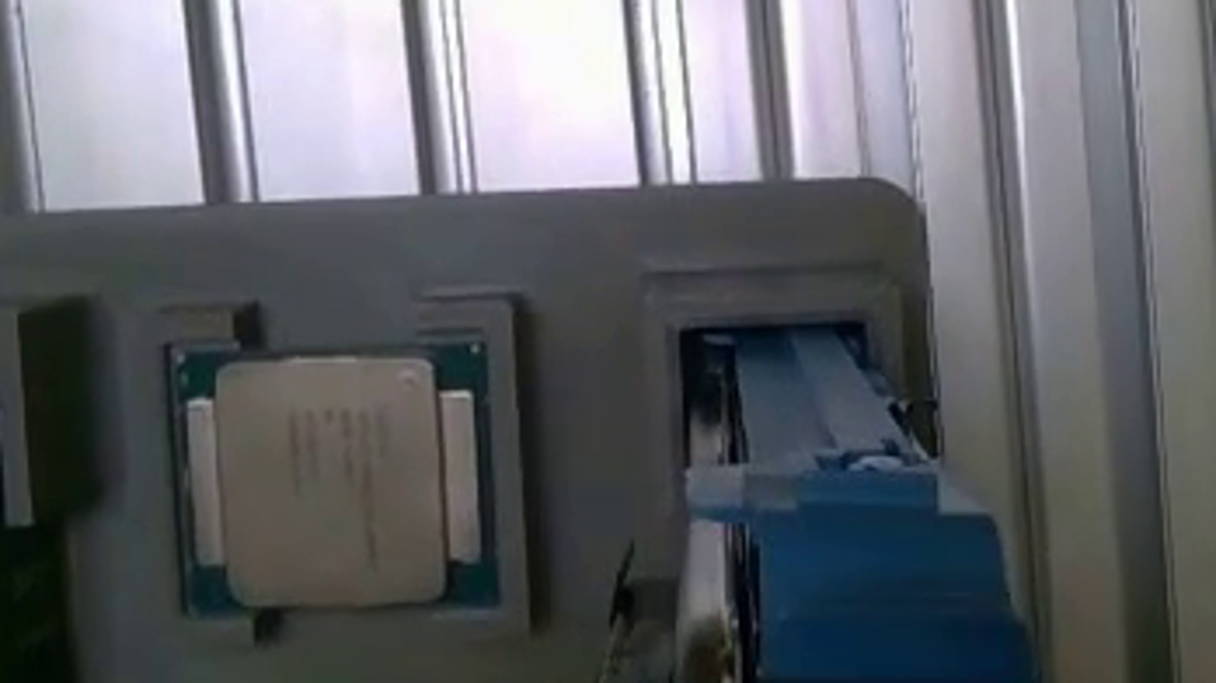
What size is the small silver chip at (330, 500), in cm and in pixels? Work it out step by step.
Actual size ≈ 4.1 cm
Edges: (327, 361), (334, 605)
Size in the image = √((334 − 327)² + (605 − 361)²) = 244 px
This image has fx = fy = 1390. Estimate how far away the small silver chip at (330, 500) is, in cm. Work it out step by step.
Distance from the camera = focal length × actual size / size in the image = 1390 × 4.1 / 244 = 23.4 cm
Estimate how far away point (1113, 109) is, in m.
0.25
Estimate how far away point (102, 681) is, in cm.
24.1
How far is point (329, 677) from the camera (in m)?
0.24
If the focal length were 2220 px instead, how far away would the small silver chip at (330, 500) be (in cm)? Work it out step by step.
Distance from the camera = focal length × actual size / size in the image = 2220 × 4.1 / 244 = 37.3 cm
